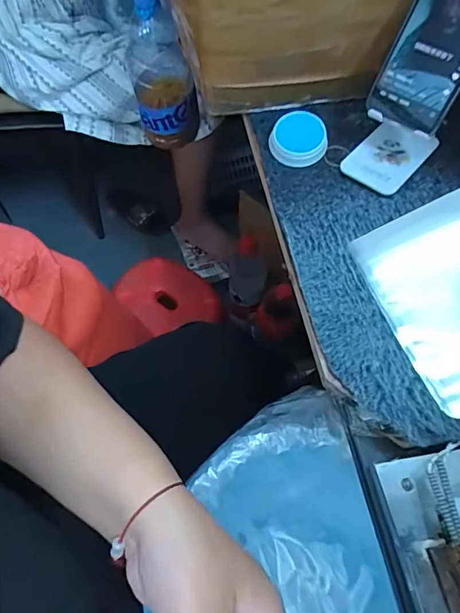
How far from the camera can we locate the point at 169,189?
118.3 centimetres

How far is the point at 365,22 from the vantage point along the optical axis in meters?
0.458

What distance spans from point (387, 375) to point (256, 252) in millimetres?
626

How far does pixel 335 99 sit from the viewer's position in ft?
1.772

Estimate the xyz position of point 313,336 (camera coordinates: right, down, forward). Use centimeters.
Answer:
(7.4, 2.6, 41.1)

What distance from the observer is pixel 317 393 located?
1.807 feet

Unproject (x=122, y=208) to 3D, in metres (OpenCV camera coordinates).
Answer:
(-0.300, -0.275, 1.249)

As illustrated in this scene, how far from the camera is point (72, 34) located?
0.863m

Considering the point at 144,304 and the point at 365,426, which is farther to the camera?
the point at 144,304

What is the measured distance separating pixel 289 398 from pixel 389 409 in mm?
204

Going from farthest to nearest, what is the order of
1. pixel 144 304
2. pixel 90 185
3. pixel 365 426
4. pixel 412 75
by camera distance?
pixel 90 185, pixel 144 304, pixel 412 75, pixel 365 426

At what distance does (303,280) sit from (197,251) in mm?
826

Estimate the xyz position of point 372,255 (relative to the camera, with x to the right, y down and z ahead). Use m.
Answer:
(0.137, -0.050, 0.443)

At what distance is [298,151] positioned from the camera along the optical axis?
1.610 feet

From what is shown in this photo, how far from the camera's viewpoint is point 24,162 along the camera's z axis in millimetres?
1054

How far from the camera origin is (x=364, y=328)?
412 millimetres

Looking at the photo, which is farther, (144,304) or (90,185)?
(90,185)

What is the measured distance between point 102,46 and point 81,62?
53 mm

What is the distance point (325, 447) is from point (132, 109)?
754mm

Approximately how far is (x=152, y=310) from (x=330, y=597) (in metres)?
0.650

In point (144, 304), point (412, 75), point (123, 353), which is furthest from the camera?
point (144, 304)

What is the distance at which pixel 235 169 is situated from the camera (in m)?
1.222
